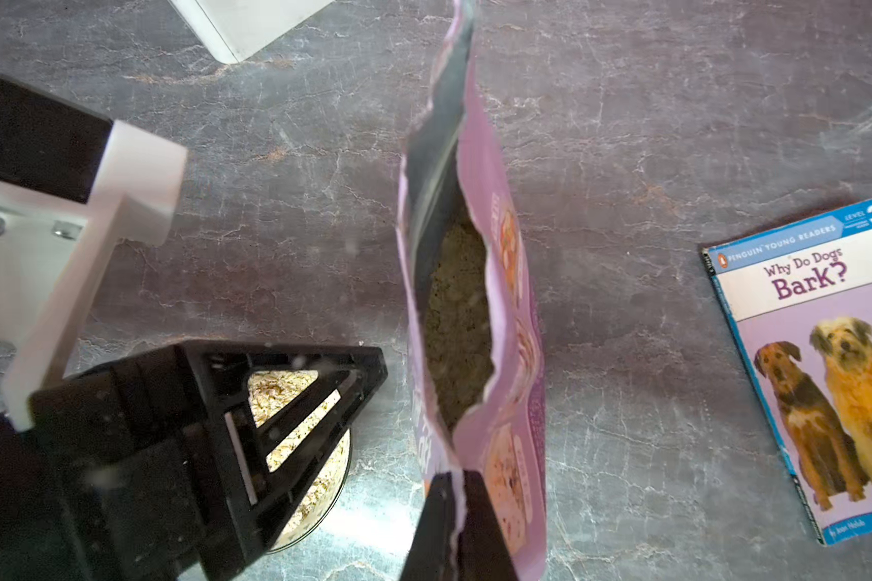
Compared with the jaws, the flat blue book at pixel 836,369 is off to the right.
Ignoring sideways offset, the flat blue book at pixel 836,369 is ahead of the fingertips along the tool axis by seven inches.
